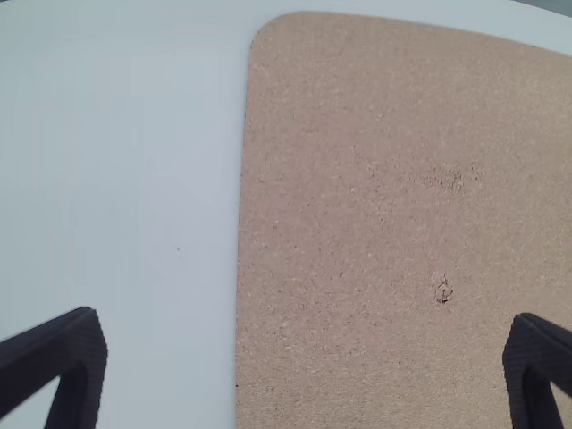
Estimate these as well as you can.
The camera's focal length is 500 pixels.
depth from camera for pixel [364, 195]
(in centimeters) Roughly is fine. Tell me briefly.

29 cm from the camera.

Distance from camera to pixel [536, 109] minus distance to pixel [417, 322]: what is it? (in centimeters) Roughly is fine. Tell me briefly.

4 cm farther.

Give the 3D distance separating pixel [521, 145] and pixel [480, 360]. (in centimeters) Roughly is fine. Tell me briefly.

Straight line: 15 cm.

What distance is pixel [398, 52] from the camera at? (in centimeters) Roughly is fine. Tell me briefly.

31 cm or so.

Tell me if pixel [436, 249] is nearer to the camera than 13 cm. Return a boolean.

False

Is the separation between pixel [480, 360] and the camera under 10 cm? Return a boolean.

False

